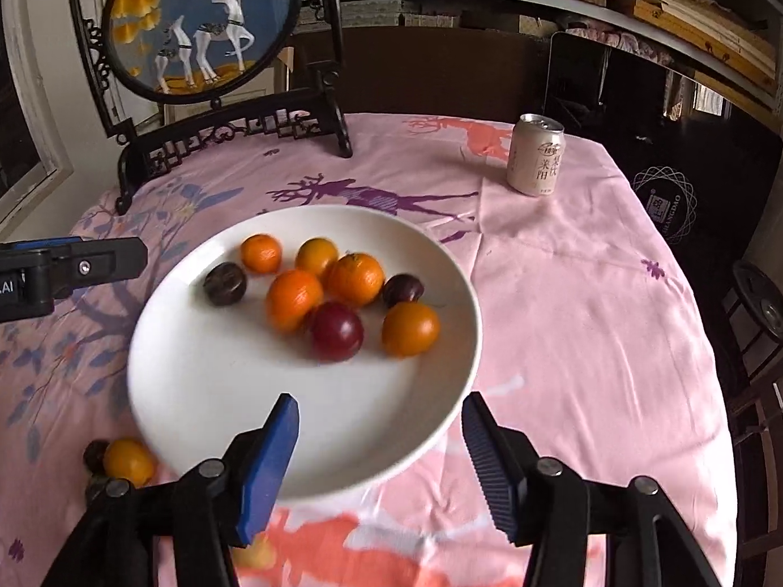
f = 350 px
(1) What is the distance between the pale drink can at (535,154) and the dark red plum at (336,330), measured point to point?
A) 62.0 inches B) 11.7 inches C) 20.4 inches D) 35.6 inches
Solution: B) 11.7 inches
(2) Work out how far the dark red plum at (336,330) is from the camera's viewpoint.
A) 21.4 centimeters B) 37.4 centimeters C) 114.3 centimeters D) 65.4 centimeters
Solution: A) 21.4 centimeters
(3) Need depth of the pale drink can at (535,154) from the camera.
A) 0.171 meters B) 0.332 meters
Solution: B) 0.332 meters
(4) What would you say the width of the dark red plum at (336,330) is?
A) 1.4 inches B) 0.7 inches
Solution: A) 1.4 inches
